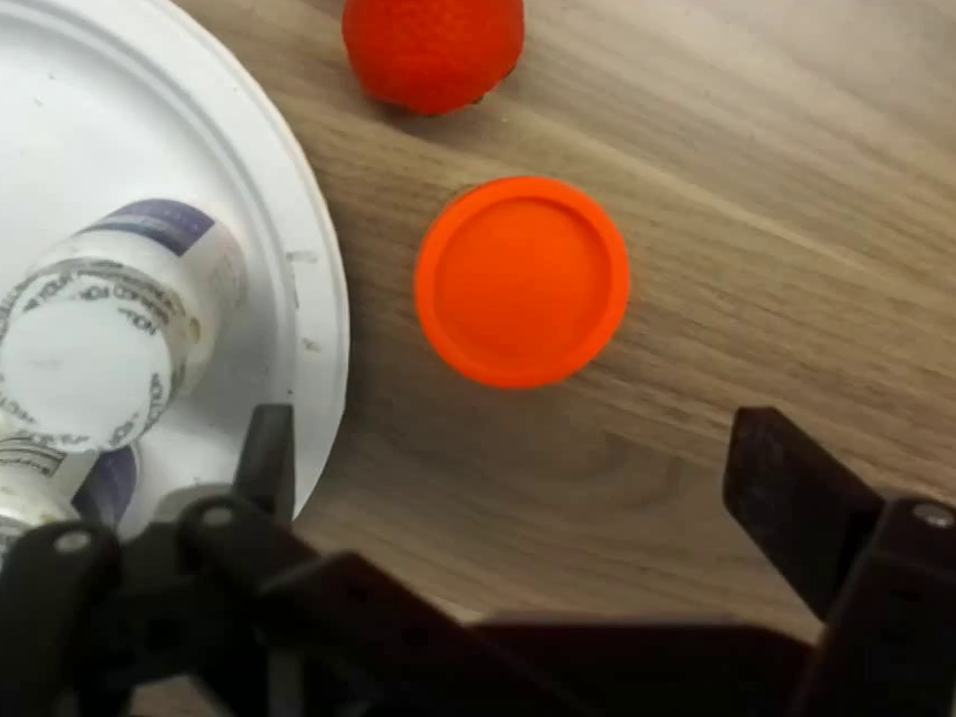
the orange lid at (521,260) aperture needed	5.1 cm
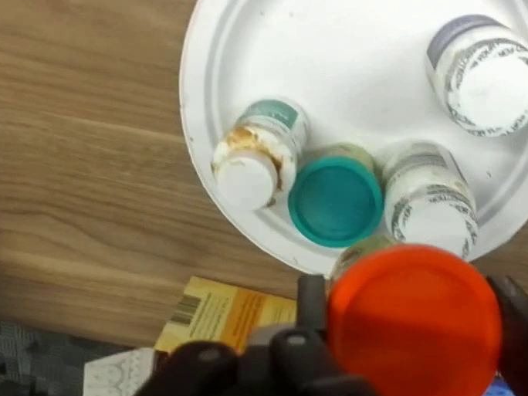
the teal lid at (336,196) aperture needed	5.1 cm
